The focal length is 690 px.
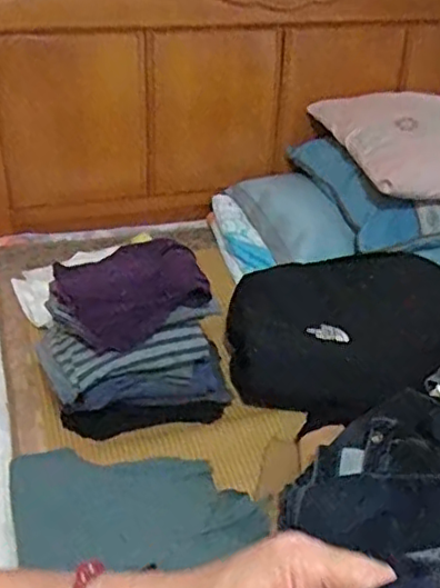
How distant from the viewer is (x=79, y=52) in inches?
57.73

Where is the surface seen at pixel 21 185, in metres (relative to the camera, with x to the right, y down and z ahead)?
(-0.486, -0.267, 1.698)

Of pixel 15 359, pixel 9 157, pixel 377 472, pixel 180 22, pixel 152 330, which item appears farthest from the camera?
pixel 9 157

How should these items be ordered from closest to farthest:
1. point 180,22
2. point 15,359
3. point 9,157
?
point 15,359
point 180,22
point 9,157

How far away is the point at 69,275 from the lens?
3.698ft

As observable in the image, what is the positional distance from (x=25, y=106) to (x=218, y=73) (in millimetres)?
442

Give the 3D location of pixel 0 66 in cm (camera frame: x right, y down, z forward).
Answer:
(-45.6, -47.4, 144.2)

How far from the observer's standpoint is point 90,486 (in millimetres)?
1065

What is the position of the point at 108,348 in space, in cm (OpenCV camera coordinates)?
(-16.9, 8.3, 104.7)

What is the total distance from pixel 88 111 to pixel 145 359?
75.8cm

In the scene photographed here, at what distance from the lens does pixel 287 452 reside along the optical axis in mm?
1134

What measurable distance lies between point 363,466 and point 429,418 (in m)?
0.116

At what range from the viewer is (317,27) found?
156.2 cm

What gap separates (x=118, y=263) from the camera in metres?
1.144

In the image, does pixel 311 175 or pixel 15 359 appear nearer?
pixel 15 359

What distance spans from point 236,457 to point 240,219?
62.6 cm

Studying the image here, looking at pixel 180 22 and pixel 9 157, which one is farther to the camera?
pixel 9 157

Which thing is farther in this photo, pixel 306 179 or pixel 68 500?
pixel 306 179

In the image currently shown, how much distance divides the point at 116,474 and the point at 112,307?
0.258 meters

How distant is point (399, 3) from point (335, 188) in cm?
46.6

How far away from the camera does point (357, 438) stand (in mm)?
1026

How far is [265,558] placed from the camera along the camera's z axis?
0.298 m

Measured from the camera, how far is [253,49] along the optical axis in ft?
5.107
